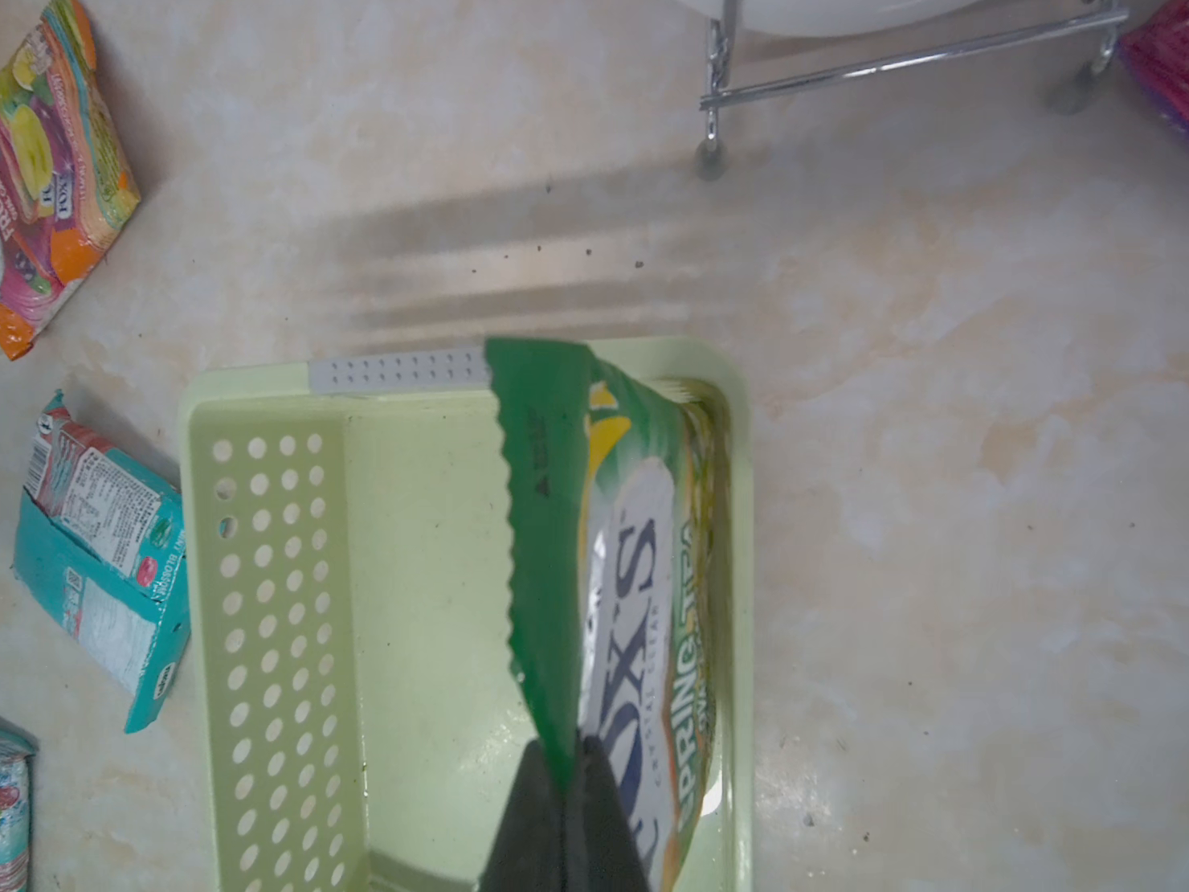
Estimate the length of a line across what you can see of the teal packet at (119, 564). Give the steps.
Actual size: about 16.2 cm
Edges: (32, 441), (182, 654)
Size in the image = sqrt((182 - 32)^2 + (654 - 441)^2) = 261 px
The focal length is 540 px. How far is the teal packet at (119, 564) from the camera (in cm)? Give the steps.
Distance = focal length * actual size / size in the image = 540 * 16.2 / 261 = 33.5 cm
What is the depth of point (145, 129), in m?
0.327
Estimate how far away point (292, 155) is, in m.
0.291
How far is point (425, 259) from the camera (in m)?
0.268
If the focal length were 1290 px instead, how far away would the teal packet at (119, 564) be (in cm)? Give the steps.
Distance = focal length * actual size / size in the image = 1290 * 16.2 / 261 = 80.1 cm
